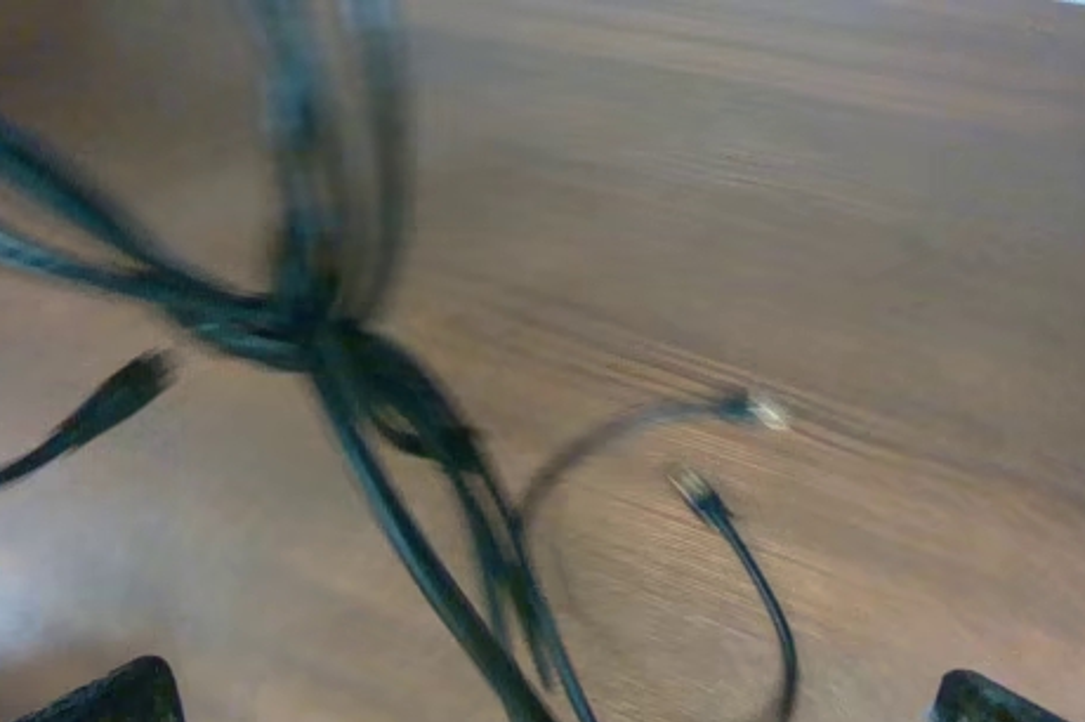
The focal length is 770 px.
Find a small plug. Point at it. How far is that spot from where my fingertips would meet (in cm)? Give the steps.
Where the fingertips would meet: pixel (560, 705), depth ≈ 9.5 cm
Small plug: pixel (126, 392), depth ≈ 50.1 cm
Ahead = object depth - fingertip depth = 50.1 - 9.5 = 40.6 cm
Right of the fingertips ≈ -28.7 cm
Down from the fingertips ≈ -5.5 cm
Total distance = √(ahead² + right² + down²) = √(40.6² + (-28.7)² + (-5.5)²) = 50.0 cm
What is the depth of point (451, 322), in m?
0.497
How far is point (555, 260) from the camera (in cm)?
51.0
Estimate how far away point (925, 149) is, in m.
0.518
